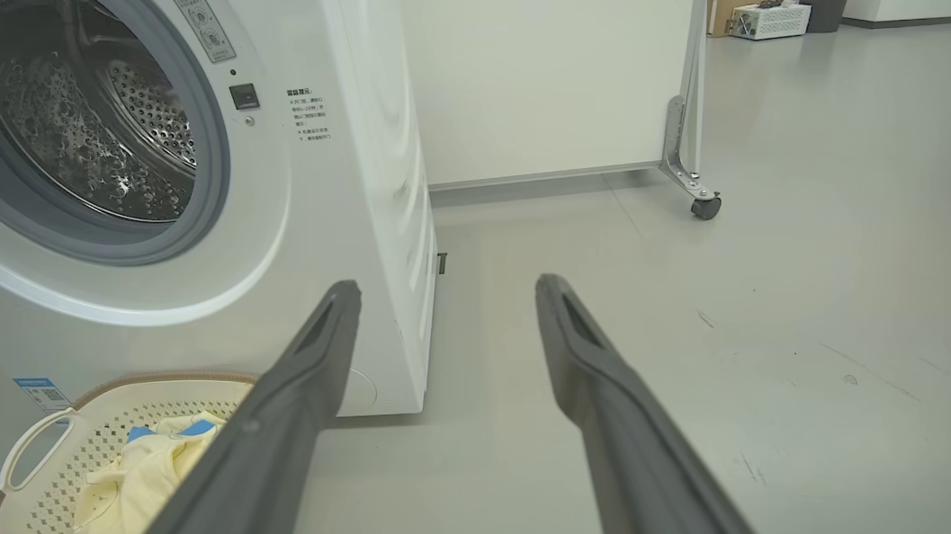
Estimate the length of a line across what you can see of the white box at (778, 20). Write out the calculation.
Physical span ≈ 39.8 cm
Endpoints: (731, 25), (808, 17)
Span in pixels = √((808 − 731)² + (25 − 17)²) = 77 px
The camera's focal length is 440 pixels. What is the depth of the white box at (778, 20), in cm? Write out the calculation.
Distance = focal length × physical span ÷ span in pixels = 440 × 39.8 ÷ 77 = 227.4 cm
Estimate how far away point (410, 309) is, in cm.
62.3
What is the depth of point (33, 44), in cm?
65.4
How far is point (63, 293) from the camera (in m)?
0.561
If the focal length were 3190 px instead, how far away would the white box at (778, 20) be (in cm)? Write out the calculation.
Distance = focal length × physical span ÷ span in pixels = 3190 × 39.8 ÷ 77 = 1648.9 cm
